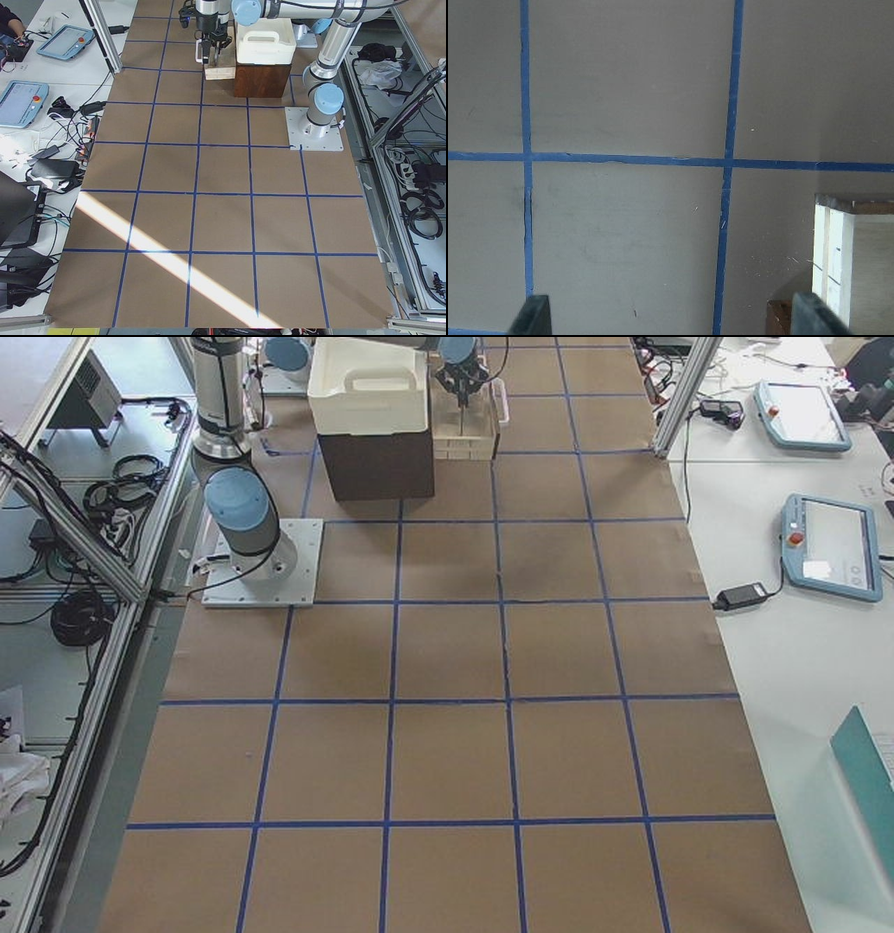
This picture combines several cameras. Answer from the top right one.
To center on the drawer near (869,253), the arm must translate right.
The drawer near (869,253) appears at a camera distance of 13.7in.
